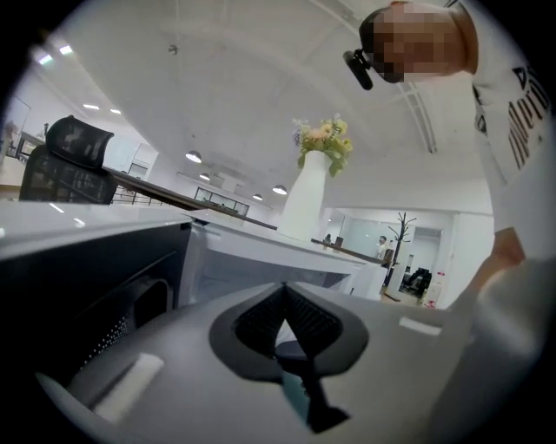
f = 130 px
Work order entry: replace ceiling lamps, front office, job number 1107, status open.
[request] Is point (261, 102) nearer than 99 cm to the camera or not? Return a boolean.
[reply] false
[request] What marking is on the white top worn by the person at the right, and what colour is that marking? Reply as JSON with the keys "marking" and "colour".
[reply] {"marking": "large printed lettering", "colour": "black"}
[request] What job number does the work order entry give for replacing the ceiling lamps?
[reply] Job number 1107
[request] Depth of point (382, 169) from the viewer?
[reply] Somewhere near 254 cm.
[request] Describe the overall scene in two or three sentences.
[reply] This is a fisheye view of a bright, white-walled office, with dark gripper jaws in the foreground over a grey surface. Flowers stand in a white vase on a piece of furniture, and a black mesh-backed chair is on the left. A person in a white top with a device on their head stands at the right, their face blurred out.
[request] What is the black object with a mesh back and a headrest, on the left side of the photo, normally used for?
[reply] It is normally used for sitting on, for example while working at a desk.
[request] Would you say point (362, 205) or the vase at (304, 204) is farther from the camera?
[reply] It's point (362, 205).
